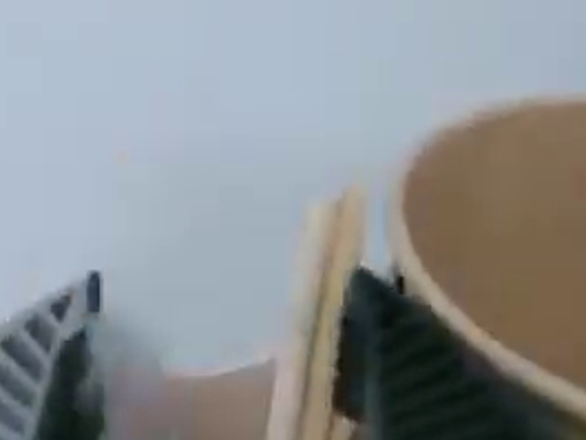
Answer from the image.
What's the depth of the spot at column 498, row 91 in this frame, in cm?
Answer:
The spot at column 498, row 91 sits about 36.5 cm away.
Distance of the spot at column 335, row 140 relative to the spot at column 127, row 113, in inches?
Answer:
3.0 in
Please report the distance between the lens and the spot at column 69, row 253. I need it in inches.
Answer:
The camera is 13.5 in from the spot at column 69, row 253.
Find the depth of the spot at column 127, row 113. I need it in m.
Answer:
Around 0.323 m.
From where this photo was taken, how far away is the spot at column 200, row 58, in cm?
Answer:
32.1 cm or so.
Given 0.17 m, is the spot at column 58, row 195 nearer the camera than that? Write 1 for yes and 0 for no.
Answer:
0
